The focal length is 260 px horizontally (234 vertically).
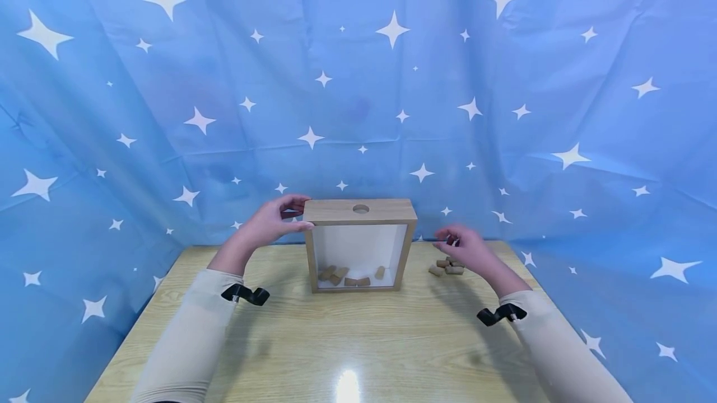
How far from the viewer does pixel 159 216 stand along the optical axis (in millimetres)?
649

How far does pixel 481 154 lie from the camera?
64.6 cm

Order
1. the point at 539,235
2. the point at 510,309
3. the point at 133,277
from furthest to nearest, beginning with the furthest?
the point at 539,235, the point at 133,277, the point at 510,309

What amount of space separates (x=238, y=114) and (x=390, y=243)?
48.5cm

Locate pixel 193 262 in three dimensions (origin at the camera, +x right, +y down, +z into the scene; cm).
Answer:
(-43.8, 18.8, 73.6)

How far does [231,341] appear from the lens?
56.5 cm

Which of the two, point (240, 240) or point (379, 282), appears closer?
point (240, 240)

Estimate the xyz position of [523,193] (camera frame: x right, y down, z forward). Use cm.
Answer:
(42.0, -2.2, 64.4)

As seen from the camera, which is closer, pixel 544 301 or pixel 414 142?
pixel 544 301

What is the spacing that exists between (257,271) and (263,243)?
0.285 meters

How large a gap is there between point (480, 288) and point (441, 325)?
0.542 feet

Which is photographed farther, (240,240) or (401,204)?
(401,204)

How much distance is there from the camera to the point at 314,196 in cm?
72.3

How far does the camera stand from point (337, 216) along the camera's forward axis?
0.520 m

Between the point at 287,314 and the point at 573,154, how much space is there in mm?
718

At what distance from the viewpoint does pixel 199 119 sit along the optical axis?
0.566 meters

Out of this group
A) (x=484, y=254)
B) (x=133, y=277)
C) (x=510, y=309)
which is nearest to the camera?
(x=510, y=309)

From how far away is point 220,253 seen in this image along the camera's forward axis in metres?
0.455

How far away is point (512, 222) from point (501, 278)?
32.2 cm

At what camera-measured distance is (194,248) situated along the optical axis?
2.583ft

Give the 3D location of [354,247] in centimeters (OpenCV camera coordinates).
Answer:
(0.8, 13.1, 67.4)

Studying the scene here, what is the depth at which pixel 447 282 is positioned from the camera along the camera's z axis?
70.2 cm

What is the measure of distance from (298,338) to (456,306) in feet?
1.242
